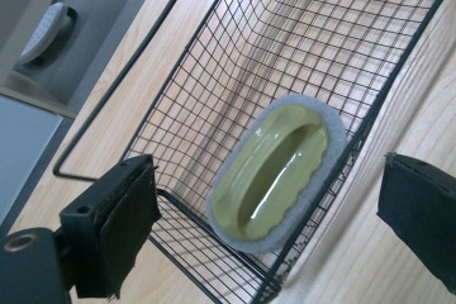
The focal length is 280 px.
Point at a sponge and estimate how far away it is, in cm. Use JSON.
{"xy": [276, 167], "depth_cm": 19.9}
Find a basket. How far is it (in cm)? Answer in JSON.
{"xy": [324, 50], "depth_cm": 25.1}
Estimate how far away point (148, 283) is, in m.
0.27
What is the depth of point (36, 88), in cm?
135.2
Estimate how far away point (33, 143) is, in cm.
116.0
